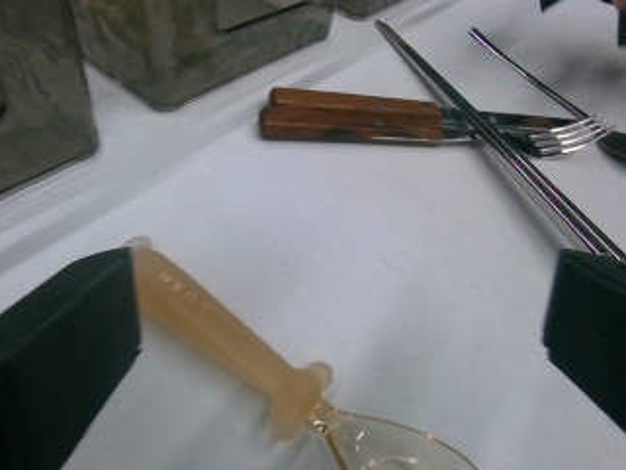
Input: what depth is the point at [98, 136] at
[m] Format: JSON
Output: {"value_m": 0.193}
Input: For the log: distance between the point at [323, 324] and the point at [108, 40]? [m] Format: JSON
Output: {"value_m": 0.171}
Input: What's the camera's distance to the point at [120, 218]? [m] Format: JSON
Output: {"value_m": 0.167}
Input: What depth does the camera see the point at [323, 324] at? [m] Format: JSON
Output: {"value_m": 0.153}
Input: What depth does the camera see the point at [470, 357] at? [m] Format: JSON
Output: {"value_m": 0.155}
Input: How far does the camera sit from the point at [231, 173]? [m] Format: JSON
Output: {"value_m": 0.194}
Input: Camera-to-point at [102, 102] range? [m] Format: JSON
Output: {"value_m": 0.209}
